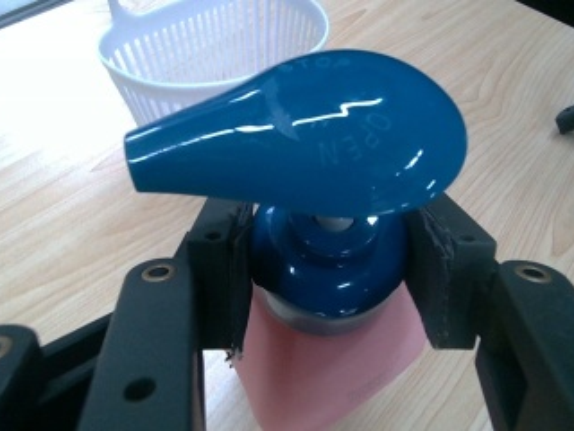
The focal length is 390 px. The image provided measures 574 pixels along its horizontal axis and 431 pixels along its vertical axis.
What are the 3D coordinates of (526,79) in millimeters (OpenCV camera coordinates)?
(234, -132, 370)

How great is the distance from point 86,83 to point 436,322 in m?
0.364

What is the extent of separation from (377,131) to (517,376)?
5.1cm

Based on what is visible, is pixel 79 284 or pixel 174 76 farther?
pixel 174 76

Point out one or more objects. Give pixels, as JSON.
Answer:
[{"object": "pink bottle", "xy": [327, 358]}]

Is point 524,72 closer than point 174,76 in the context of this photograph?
No

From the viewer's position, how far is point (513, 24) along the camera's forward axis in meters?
0.419

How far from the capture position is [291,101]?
0.220ft

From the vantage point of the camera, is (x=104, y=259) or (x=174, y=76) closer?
(x=104, y=259)

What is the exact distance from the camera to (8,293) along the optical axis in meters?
0.246

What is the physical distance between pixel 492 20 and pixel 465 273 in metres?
0.454

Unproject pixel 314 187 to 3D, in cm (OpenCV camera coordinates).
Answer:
(0.5, -0.5, 6.8)

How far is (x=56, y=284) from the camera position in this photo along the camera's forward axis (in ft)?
0.819

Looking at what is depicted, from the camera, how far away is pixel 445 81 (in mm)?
364

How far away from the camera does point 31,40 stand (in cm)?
37.7

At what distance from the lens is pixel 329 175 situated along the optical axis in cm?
6.7

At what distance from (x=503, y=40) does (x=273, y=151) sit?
44.4 cm

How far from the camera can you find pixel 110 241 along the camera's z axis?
0.875 feet
